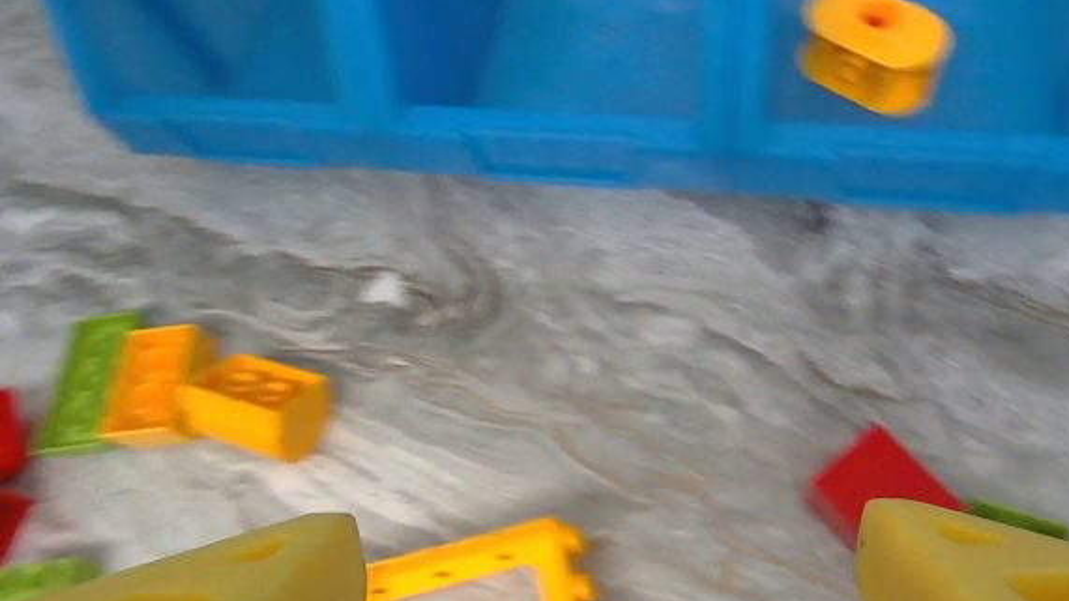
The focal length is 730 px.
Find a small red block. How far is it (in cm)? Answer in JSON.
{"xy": [14, 452], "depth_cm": 30.7}
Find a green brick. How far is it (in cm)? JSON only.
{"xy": [68, 431], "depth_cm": 31.7}
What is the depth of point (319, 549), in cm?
8.1
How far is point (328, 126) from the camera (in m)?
0.318
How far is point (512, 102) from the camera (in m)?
0.378
